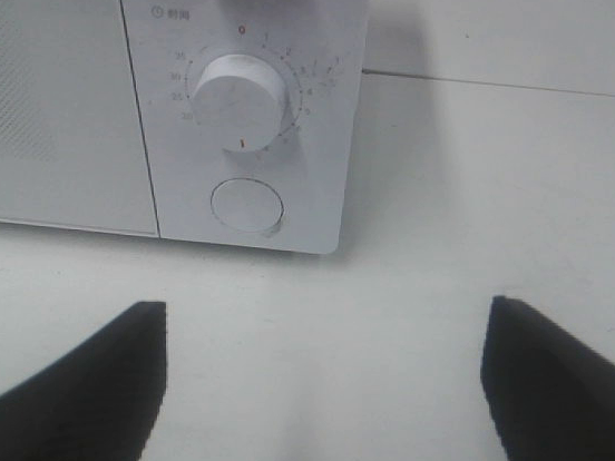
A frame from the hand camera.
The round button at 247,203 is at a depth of 10.7 inches.
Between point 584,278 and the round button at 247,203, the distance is 7.7 inches.
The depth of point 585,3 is 25.8 inches.
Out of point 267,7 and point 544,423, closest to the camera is point 544,423.
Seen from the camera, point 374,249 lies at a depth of 12.7 inches.
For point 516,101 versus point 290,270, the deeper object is point 516,101.
